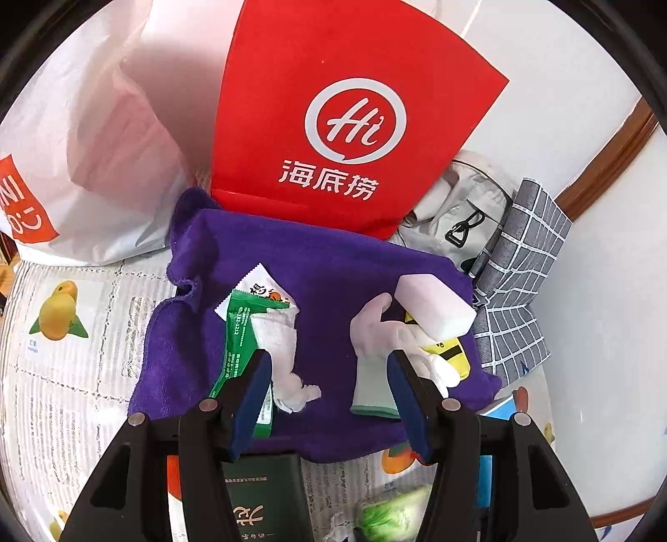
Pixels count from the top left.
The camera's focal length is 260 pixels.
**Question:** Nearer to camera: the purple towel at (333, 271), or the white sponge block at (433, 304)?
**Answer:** the white sponge block

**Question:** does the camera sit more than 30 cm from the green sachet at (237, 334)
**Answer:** no

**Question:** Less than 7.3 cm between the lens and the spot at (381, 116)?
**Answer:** no

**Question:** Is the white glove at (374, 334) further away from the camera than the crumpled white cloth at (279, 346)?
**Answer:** yes

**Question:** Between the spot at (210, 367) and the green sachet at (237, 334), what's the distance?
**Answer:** around 3.7 cm

